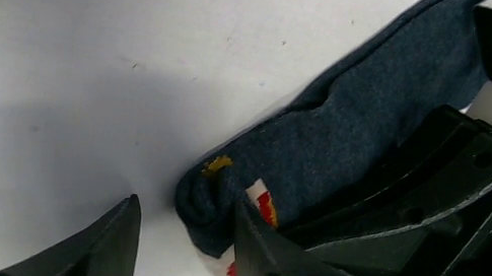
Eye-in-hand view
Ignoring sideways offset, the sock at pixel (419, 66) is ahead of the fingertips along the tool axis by 7.3cm.
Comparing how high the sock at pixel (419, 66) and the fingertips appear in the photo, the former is higher.
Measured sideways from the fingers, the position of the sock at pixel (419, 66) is 10.8cm to the right.
